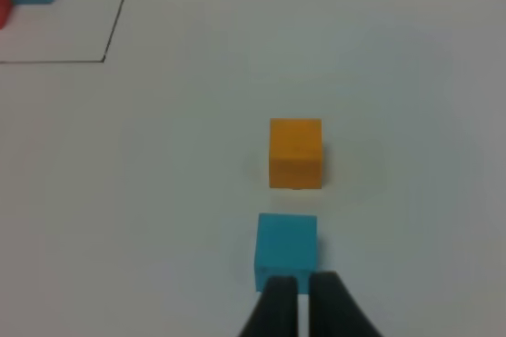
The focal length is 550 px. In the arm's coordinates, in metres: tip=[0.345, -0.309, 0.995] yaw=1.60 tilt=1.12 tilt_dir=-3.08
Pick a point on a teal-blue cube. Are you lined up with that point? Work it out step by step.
Teal-blue cube: pixel (287, 242)
Going straight down, the gripper lands: below the image
Gap right in the image ~ -0.002 m
Gap up in the image ~ 0.148 m
Image right, in the arm's axes = (cos(yaw), sin(yaw)) = (cos(1.60), sin(1.60)) = (-0.029, 1.000)
Image up, in the arm's axes = (-sin(yaw), cos(yaw)) = (-1.000, -0.029)
Move = gap right * image right + gap up * image up = -0.002 * (-0.029, 1.000) + 0.148 * (-1.000, -0.029) = (-0.148, -0.006) m
New position = tip + move = (0.345, -0.309) + (-0.148, -0.006) = (0.197, -0.315) m
Length of the move = sqrt((-0.148)**2 + (-0.006)**2) = 0.148 m
Lined up (within 0.02 m)? 0.148 >= 0.02, so no
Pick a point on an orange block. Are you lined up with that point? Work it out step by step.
Orange block: pixel (294, 138)
Going straight down, the gripper lands: below the image
Gap right in the image ~ 0.007 m
Gap up in the image ~ 0.238 m
Image right, in the arm's axes = (cos(yaw), sin(yaw)) = (cos(1.60), sin(1.60)) = (-0.029, 1.000)
Image up, in the arm's axes = (-sin(yaw), cos(yaw)) = (-1.000, -0.029)
Move = gap right * image right + gap up * image up = 0.007 * (-0.029, 1.000) + 0.238 * (-1.000, -0.029) = (-0.238, 0.000) m
New position = tip + move = (0.345, -0.309) + (-0.238, 0.000) = (0.107, -0.309) m
Length of the move = sqrt((-0.238)**2 + 0.000**2) = 0.238 m
Lined up (within 0.02 m)? 0.238 >= 0.02, so no
